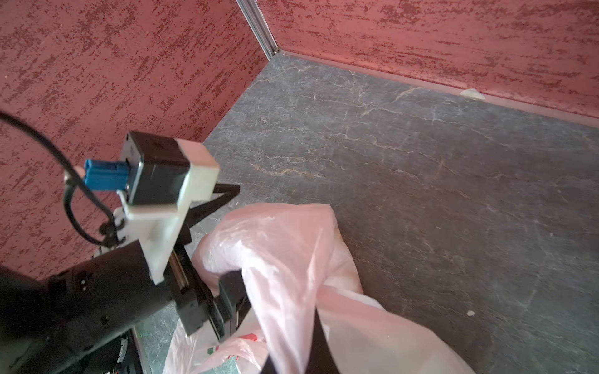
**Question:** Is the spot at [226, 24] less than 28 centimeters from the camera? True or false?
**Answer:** false

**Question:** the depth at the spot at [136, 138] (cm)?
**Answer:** approximately 11.8 centimeters

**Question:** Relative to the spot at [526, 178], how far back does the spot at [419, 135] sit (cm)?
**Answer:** approximately 8.3 centimeters

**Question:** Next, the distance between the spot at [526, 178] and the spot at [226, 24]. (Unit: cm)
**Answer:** approximately 71.6 centimeters

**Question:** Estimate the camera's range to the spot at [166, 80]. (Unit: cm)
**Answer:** approximately 54.7 centimeters

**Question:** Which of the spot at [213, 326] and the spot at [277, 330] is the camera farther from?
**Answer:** the spot at [213, 326]

